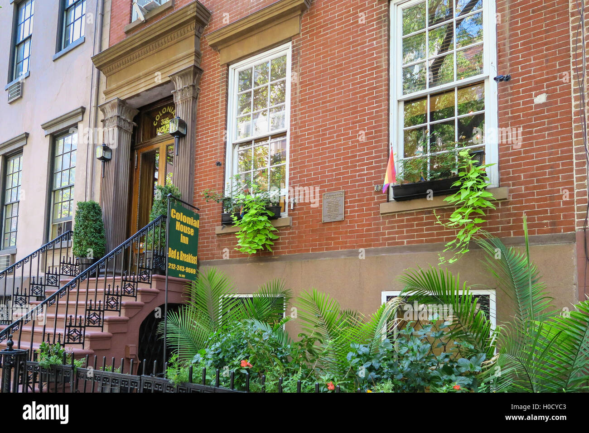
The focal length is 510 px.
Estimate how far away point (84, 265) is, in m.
9.367
